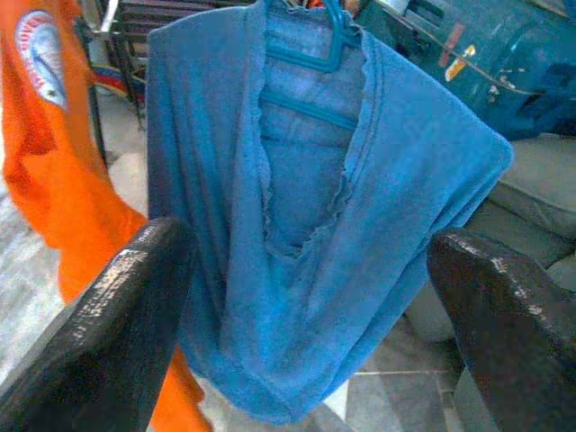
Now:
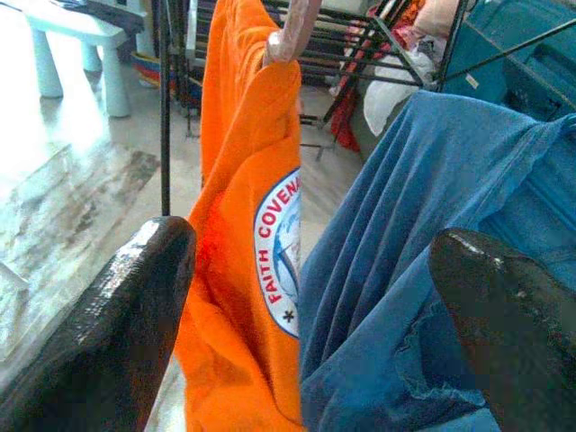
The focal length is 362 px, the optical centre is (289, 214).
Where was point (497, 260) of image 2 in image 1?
on the gripper
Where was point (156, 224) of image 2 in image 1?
on the gripper
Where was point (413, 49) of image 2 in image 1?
hidden
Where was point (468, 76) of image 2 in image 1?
hidden
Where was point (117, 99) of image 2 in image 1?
hidden
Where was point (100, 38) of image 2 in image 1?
hidden
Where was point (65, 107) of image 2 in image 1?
hidden
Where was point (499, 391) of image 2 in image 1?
on the gripper
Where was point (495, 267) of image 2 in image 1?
on the gripper
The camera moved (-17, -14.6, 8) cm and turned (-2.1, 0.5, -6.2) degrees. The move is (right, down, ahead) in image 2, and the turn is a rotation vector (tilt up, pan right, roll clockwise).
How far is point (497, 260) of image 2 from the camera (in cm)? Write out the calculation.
Same point in image 1: it moves with the camera, so can't triangulate
Depth ≈ 7.5 cm
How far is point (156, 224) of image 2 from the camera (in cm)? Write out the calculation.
Same point in image 1: it moves with the camera, so can't triangulate
Depth ≈ 8.9 cm
